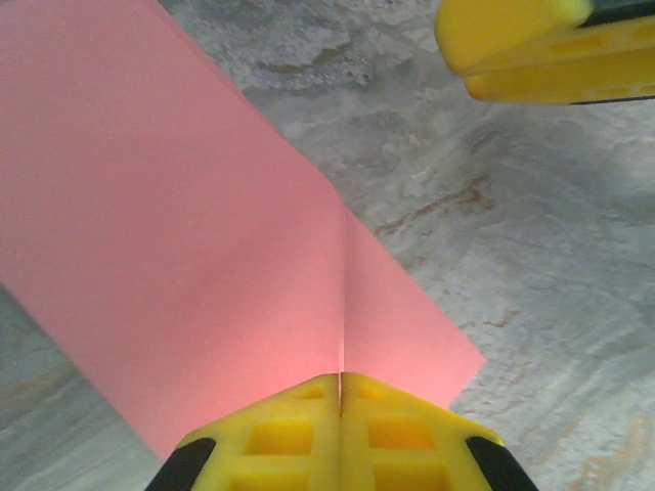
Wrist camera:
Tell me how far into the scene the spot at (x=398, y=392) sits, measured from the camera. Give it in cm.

Approx. 7.9 cm

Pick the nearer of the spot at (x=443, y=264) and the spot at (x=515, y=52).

The spot at (x=515, y=52)

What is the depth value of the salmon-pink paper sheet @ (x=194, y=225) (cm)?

Approx. 13.5 cm

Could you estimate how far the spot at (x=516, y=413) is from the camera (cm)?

Approx. 14.6 cm

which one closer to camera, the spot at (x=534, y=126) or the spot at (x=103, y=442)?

The spot at (x=103, y=442)

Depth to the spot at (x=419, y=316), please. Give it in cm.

Approx. 14.6 cm

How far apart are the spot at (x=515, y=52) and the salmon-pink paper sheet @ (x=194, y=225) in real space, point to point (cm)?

Approx. 10.5 cm

